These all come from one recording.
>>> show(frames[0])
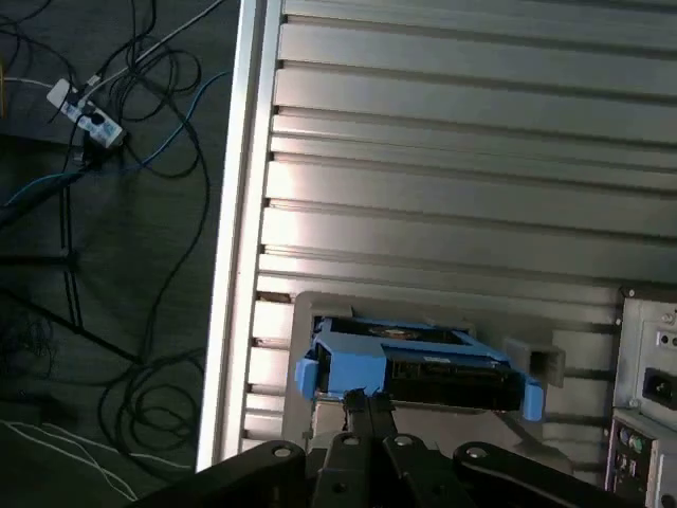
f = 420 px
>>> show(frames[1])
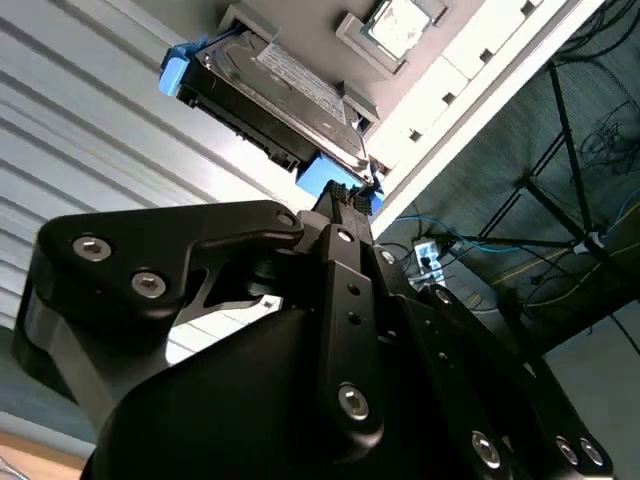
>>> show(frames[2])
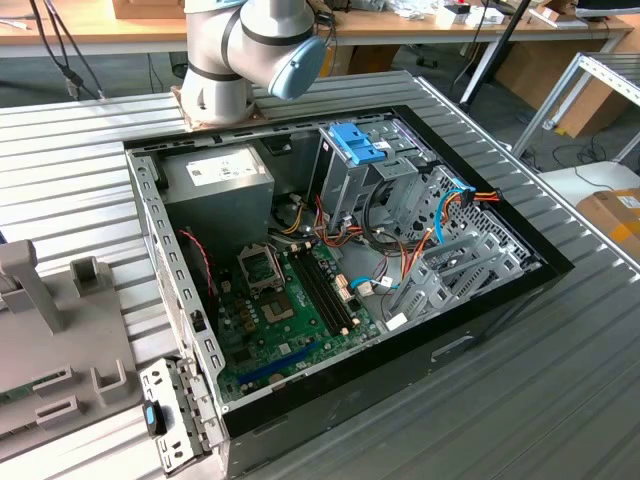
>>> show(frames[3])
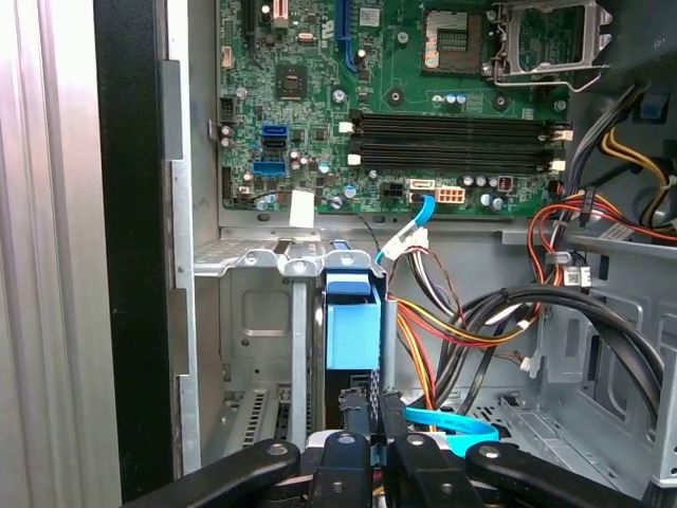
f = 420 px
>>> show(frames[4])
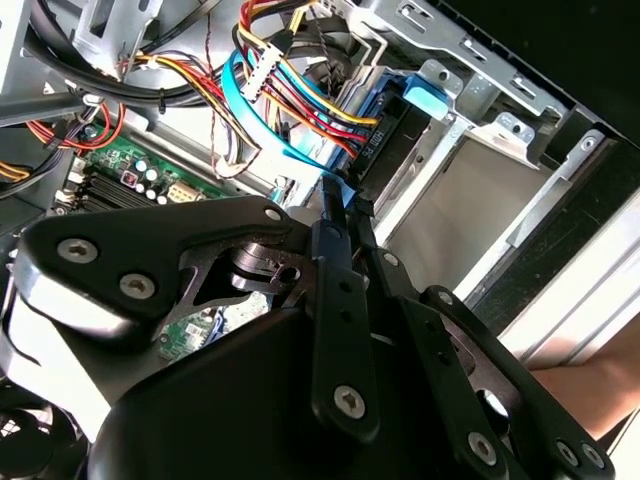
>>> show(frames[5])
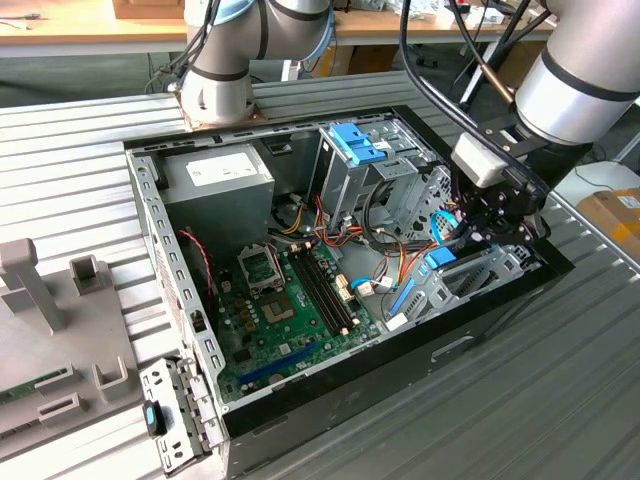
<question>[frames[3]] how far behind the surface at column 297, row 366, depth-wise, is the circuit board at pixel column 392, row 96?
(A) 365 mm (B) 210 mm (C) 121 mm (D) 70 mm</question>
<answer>C</answer>
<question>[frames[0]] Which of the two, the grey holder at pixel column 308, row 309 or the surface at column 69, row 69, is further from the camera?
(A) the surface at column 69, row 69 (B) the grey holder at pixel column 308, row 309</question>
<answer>A</answer>
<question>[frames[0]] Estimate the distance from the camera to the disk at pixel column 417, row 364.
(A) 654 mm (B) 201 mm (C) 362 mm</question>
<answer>B</answer>
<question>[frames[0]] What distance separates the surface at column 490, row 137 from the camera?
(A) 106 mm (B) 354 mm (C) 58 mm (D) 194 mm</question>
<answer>B</answer>
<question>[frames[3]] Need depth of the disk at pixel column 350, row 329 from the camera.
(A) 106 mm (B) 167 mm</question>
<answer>B</answer>
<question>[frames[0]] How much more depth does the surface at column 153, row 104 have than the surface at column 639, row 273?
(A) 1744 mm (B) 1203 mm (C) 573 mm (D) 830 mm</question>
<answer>D</answer>
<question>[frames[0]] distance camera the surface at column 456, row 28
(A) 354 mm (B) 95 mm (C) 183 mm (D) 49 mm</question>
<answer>A</answer>
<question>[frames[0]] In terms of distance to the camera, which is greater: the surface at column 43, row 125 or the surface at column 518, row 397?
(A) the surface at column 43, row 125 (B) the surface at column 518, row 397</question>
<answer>A</answer>
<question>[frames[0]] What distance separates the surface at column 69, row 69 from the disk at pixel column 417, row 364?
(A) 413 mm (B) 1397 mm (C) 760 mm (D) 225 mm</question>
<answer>B</answer>
